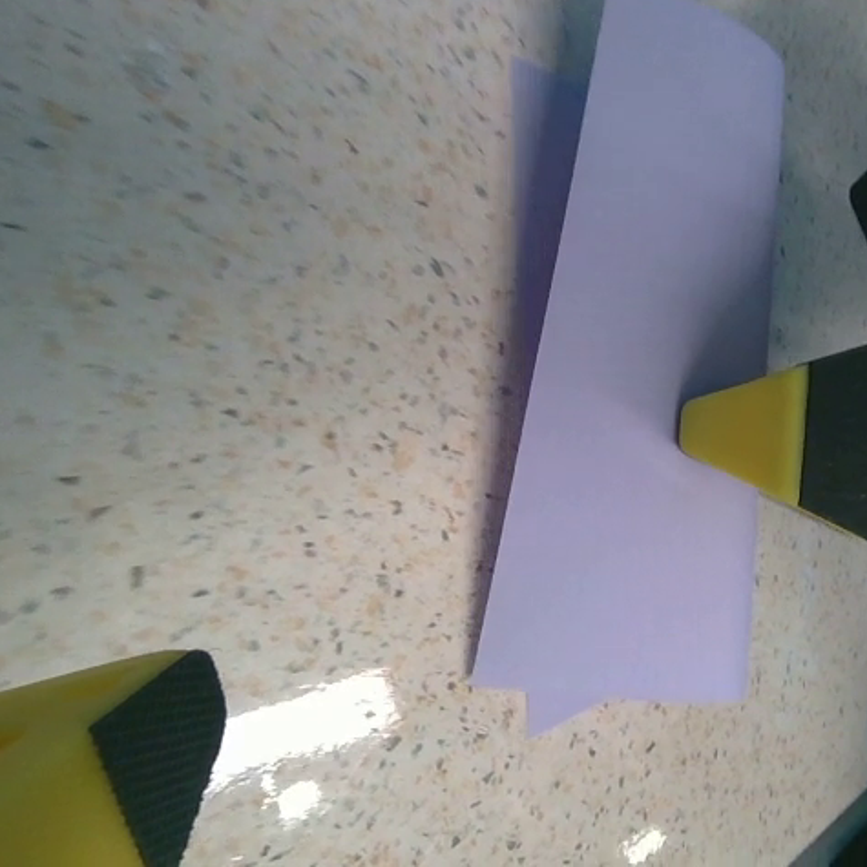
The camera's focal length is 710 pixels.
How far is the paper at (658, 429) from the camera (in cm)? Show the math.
Physical span ≈ 21.8 cm
Opposite edges: (606, 697), (739, 26)
Span in the image = √((739 - 606)² + (697 - 26)²) = 684 px
Distance = focal length × physical span / span in the image = 710 × 21.8 / 684 = 22.6 cm
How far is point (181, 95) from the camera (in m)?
0.136
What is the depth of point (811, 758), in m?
0.355
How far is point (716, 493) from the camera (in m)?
0.220
